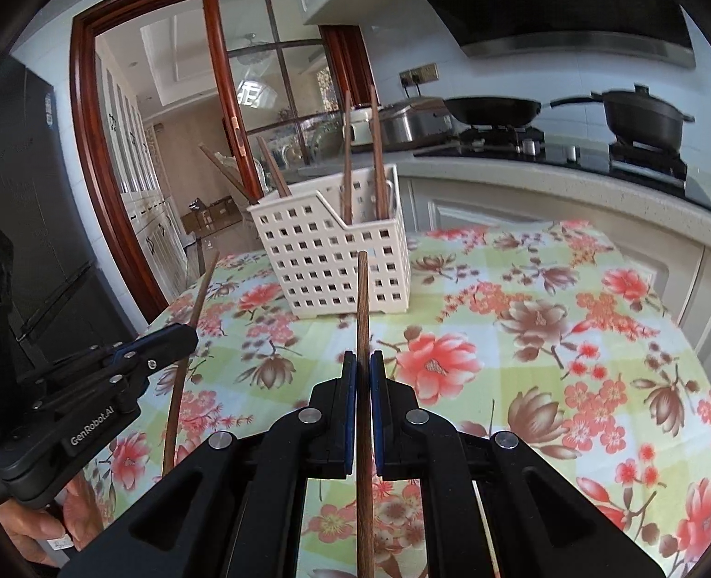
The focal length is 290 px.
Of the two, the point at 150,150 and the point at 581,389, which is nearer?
the point at 581,389

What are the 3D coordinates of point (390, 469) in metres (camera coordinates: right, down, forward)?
(0.009, 0.048, 0.065)

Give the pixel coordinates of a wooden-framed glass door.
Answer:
[106,171]

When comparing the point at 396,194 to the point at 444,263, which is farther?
the point at 444,263

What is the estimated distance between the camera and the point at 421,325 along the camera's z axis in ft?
0.936

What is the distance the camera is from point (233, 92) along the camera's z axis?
3.544ft

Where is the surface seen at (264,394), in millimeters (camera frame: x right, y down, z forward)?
(-87, 100, 250)

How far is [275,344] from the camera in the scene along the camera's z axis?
313mm

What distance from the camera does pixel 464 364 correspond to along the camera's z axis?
0.751 feet

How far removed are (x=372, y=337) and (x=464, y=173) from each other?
17.86 inches

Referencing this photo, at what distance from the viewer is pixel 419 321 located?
0.960 ft

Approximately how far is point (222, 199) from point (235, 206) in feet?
1.326

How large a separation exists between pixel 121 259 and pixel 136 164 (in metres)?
1.487

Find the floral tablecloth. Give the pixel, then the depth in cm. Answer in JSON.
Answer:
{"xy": [522, 337], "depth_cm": 23.2}

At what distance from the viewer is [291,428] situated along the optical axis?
73 millimetres

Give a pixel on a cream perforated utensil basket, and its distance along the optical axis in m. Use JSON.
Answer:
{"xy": [335, 259], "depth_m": 0.288}

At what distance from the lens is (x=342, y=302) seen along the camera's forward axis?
31.5cm

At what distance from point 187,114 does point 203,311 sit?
19.226 feet

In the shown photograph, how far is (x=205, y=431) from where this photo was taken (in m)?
0.220
